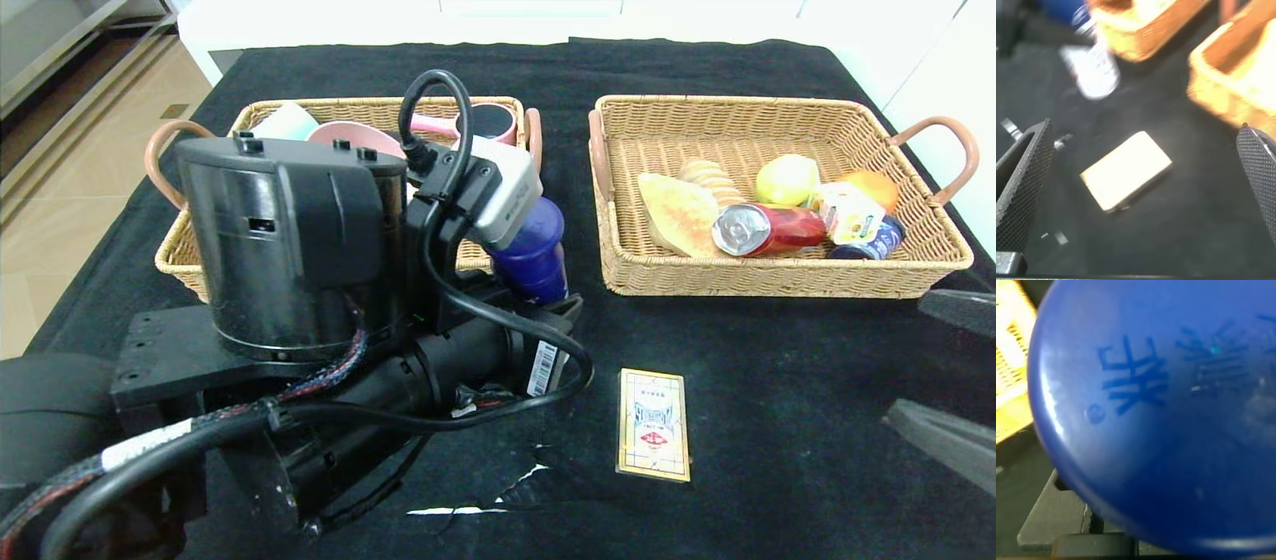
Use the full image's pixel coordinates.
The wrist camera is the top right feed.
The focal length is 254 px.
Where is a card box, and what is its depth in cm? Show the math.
Position in the image: (1127, 169)
Opposite edges: (1093, 195), (1160, 147)
Size in pixels = sqrt((1160 - 1093)^2 + (195 - 147)^2) = 82 px
True size ≈ 10.6 cm
Depth = focal length * true size / size in pixels = 254 * 10.6 / 82 = 32.8 cm
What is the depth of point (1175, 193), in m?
0.316
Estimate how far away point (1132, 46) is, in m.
0.408
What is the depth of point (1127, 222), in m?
0.310
